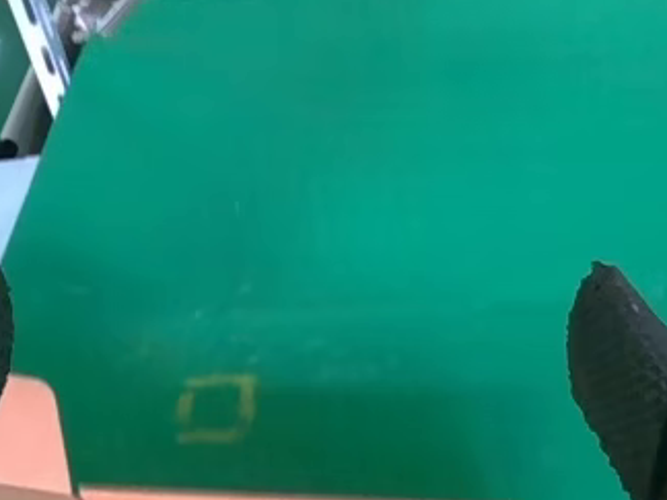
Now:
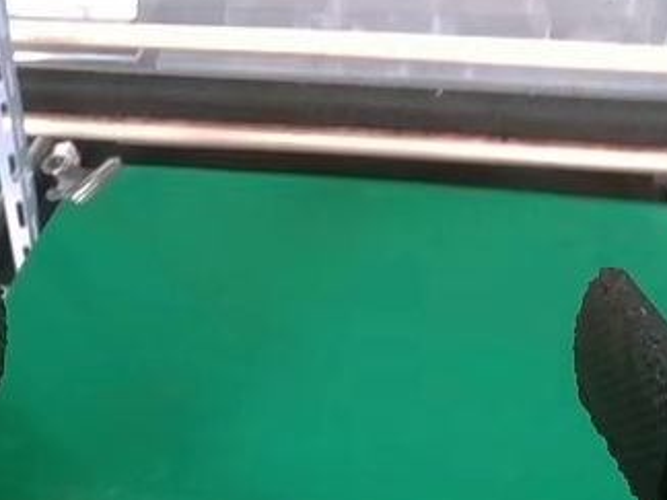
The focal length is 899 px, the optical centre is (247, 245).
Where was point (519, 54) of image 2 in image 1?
out of view
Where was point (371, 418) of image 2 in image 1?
[470, 194]
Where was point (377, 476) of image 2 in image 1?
[488, 252]
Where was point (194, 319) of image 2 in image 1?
[254, 127]
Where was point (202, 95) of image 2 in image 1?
out of view
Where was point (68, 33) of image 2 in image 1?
out of view
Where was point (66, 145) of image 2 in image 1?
out of view
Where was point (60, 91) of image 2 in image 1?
out of view
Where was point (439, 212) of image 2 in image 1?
out of view
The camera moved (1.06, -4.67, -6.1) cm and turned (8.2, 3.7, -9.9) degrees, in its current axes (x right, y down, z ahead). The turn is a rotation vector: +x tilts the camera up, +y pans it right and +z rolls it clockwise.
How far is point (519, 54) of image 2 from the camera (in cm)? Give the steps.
Same point in image 1: out of view, so can't triangulate
Depth by eye ≈ 90.6 cm
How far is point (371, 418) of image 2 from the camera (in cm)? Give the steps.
Same point in image 1: (470, 194)
Lens distortion: small
With the camera's turn undone = (470, 194) rotated by (-8.2, -3.7, 9.9) degrees = (405, 356)
Shift in y = 356 - 418 = -62 px
Pixels from centre = 356 - 245 = 111 px
Depth = (focal length · move down - pixels from centre · move ahead) / shift = (899 · (-4.67) - 111 · (-6.1)) / (-62) = (-4198.33 - (-677.1)) / (-62) = -3521.23 / (-62) = 56.8 cm
